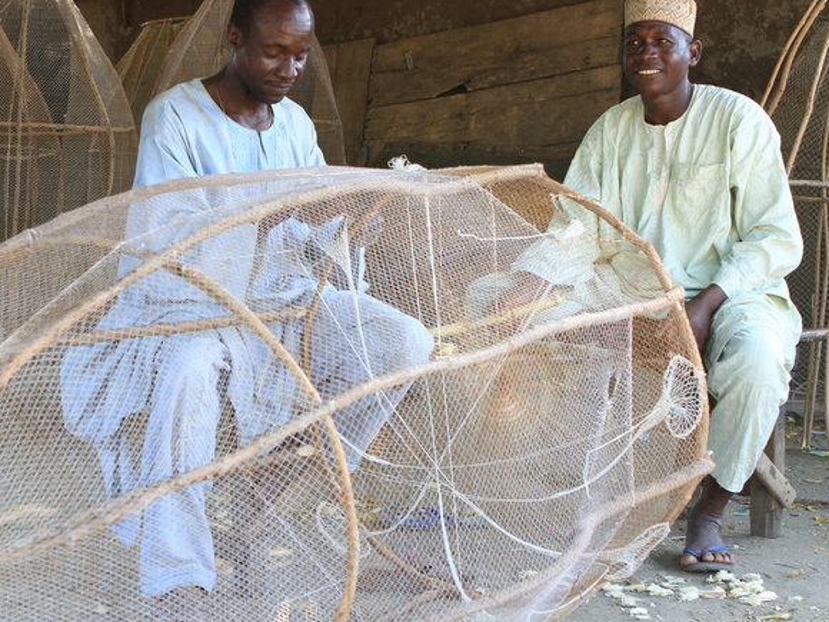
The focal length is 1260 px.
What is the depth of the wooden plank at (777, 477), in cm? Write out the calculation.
Opposite edges: (756, 462), (794, 503)
Physical size ≈ 15.9 cm
Size in pixels = sqrt((794 - 756)^2 + (503 - 462)^2) = 56 px
Depth = focal length * physical size / size in pixels = 1260 * 15.9 / 56 = 357.8 cm
